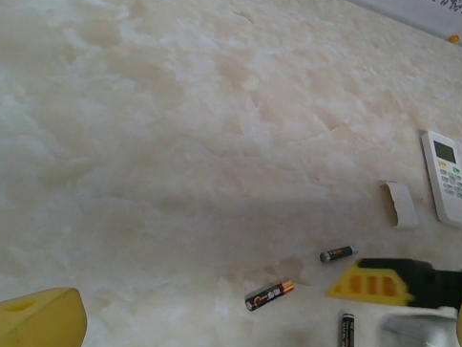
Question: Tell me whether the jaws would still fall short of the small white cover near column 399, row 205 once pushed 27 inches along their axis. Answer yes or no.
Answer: No

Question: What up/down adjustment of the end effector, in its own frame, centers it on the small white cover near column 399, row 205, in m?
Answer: The gripper should go 0.148 metres down.

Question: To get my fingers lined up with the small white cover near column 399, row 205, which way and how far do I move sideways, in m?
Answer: I'd say 0.145 metres to the right.

